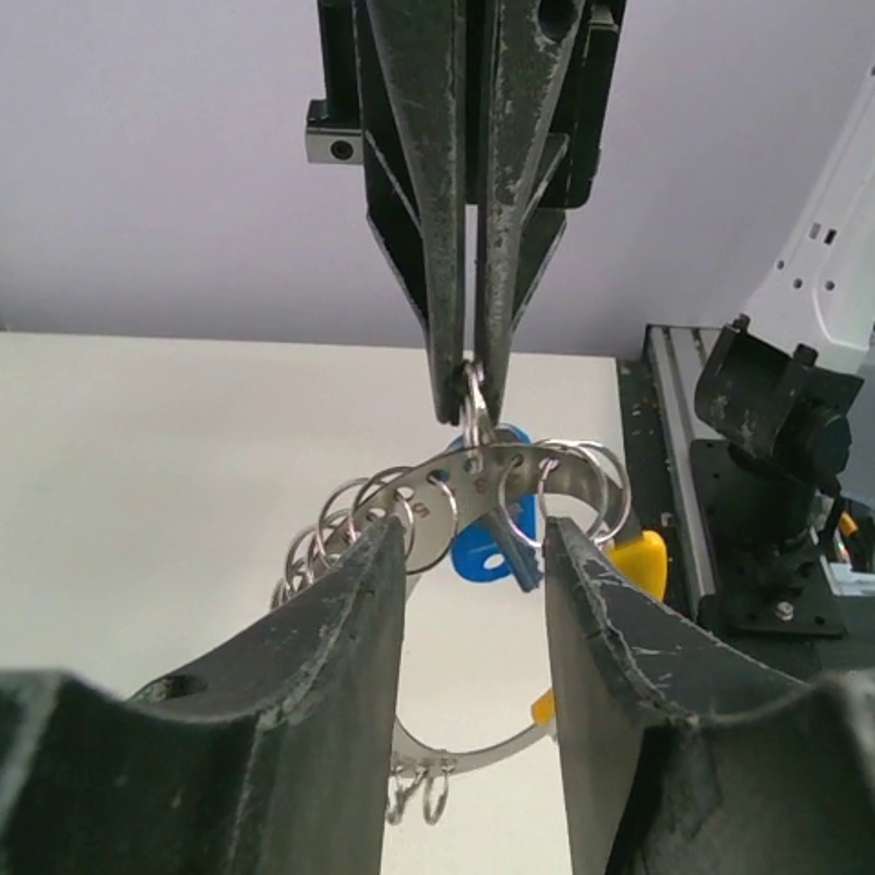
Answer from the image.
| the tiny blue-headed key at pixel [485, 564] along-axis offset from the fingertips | 0.5 centimetres. |
